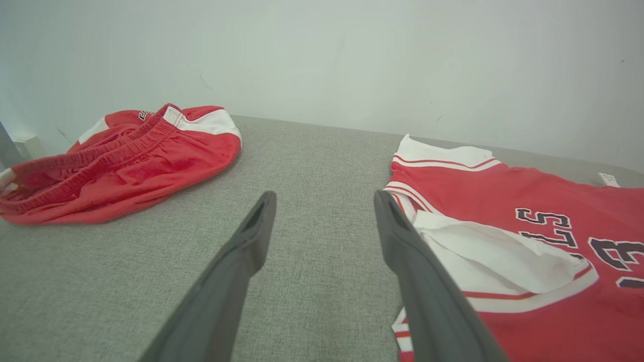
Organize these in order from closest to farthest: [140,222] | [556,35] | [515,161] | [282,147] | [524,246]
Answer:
[524,246] < [140,222] < [282,147] < [515,161] < [556,35]

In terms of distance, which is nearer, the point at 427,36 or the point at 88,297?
the point at 88,297

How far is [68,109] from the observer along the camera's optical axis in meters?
0.643

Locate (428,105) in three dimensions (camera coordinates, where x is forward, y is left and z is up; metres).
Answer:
(0.597, -0.262, 0.212)

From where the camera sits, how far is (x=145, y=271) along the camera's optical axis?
0.188 m

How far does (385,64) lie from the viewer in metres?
0.554

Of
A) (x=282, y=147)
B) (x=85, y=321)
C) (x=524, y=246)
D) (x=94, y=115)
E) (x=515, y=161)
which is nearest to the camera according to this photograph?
(x=85, y=321)

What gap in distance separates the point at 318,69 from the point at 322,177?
381mm

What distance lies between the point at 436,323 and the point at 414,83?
62.0 cm

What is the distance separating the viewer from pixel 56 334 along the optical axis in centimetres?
15.0

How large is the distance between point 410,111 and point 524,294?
514 mm

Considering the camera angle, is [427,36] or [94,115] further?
[94,115]

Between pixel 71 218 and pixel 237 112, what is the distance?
0.478 metres

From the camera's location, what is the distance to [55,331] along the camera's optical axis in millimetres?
151

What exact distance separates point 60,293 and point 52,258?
0.040m

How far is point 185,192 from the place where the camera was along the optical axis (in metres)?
0.258

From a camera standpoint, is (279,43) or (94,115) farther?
(94,115)

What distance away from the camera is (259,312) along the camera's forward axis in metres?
0.173

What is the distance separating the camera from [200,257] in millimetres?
202

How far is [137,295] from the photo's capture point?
0.174m

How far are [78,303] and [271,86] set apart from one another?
1.791ft

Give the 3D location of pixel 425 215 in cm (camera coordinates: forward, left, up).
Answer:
(23.3, -9.9, -2.3)

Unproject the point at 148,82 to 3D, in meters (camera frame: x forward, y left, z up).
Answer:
(0.599, 0.436, 0.275)
